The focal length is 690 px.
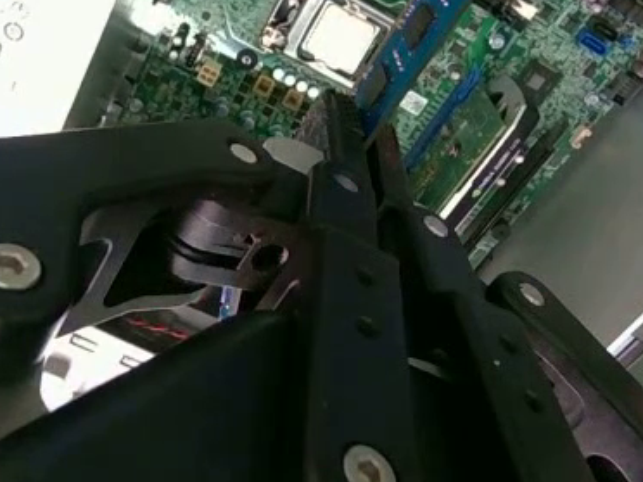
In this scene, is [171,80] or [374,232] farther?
[171,80]

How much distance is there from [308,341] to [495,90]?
29.2cm

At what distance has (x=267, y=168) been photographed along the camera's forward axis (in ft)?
0.394

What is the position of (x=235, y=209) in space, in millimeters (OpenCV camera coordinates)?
(-14, -5, 113)

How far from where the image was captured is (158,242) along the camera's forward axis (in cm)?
11.0

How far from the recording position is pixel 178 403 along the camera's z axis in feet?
0.243

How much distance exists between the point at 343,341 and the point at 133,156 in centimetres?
4.2

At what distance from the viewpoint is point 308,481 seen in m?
0.066

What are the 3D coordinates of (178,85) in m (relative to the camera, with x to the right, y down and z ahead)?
(-0.081, -0.088, 0.379)

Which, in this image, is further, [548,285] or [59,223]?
[548,285]

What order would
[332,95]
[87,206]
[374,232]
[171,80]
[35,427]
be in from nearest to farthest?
1. [35,427]
2. [87,206]
3. [374,232]
4. [332,95]
5. [171,80]

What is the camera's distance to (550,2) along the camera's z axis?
13.86 inches

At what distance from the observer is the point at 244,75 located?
376 mm

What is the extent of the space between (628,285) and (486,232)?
0.120 m

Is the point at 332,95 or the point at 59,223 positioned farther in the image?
the point at 332,95

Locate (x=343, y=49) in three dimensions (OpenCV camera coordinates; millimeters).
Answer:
(12, -103, 362)

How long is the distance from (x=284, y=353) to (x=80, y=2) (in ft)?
0.569

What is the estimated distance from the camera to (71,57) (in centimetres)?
22.6

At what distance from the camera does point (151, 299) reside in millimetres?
108

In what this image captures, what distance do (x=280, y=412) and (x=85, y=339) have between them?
0.724ft

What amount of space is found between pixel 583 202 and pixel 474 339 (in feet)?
1.020

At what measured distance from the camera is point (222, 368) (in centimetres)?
8.1

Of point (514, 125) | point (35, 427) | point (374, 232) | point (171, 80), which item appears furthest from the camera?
point (171, 80)
